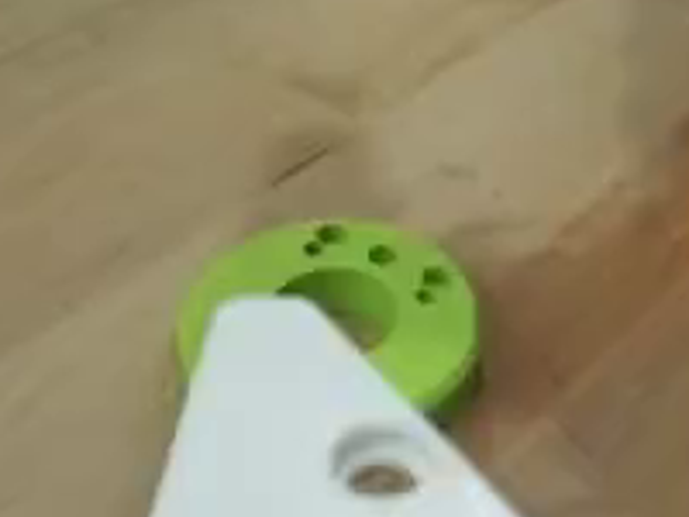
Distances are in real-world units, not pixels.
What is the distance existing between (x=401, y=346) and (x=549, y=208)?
101mm

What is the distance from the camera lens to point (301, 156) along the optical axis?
46.8 centimetres

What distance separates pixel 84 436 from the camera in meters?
0.375

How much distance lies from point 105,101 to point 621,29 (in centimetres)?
21.7

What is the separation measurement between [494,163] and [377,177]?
1.74 inches

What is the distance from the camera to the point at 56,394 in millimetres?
388

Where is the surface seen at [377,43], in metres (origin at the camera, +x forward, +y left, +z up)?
(0.525, -0.014, 0.090)

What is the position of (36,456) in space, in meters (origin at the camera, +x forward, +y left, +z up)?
(0.371, 0.083, -0.054)

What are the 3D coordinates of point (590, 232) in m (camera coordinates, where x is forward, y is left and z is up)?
(0.432, -0.086, 0.009)

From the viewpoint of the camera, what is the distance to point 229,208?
447 mm

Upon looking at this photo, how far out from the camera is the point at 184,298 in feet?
1.365

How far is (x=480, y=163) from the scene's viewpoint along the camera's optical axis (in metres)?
0.464

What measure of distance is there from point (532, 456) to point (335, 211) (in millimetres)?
125

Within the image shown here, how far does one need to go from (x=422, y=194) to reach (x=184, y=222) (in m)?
0.083

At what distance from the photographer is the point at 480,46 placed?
1.710 ft

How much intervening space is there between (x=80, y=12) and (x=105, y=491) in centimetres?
25.3

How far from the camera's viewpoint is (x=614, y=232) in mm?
432

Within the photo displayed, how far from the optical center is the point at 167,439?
37.3 cm
